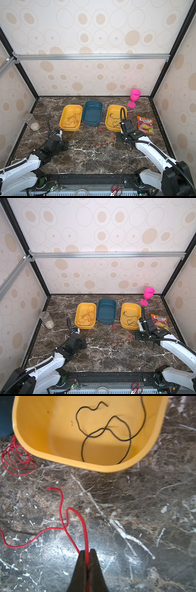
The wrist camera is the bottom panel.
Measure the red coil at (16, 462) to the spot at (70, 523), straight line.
Looks like 144 millimeters.
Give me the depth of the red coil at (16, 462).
188 millimeters.
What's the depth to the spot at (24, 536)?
About 185 millimeters from the camera.
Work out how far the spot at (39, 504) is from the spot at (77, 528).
approx 78 millimeters
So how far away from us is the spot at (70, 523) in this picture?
The spot at (70, 523) sits about 179 millimeters away.
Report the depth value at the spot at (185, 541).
Close to 166 millimeters.
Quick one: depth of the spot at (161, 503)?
169 millimeters.
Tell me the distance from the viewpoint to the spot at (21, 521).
Maybe 186 millimeters.
